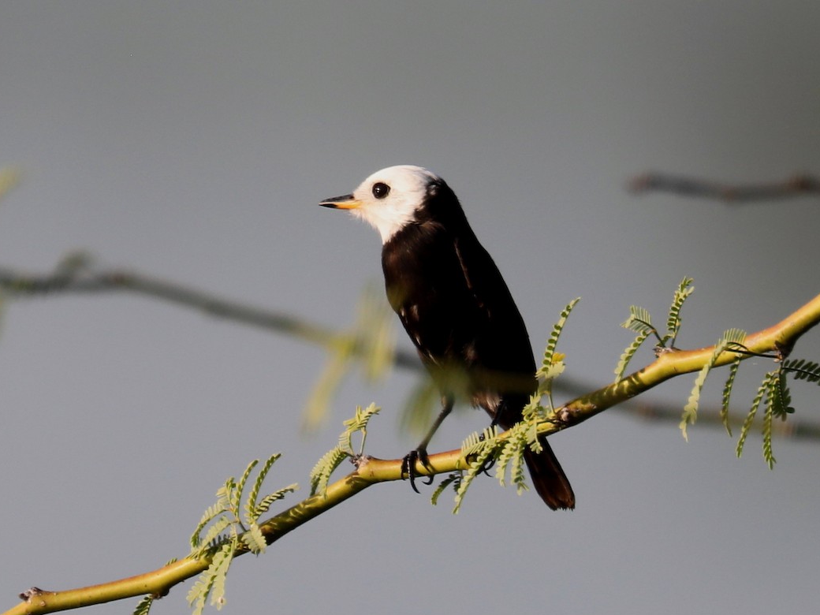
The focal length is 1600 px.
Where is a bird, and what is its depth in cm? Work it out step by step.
Pixel: (452, 309)
Opposite edges: (384, 170), (552, 508)
Size in the image = √((552 - 384)² + (508 - 170)²) = 377 px
Physical size ≈ 11.4 cm
Depth = focal length × physical size / size in the image = 1600 × 11.4 / 377 = 48.4 cm
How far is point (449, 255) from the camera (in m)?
0.498
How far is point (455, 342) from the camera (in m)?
0.477
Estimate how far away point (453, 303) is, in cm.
48.0
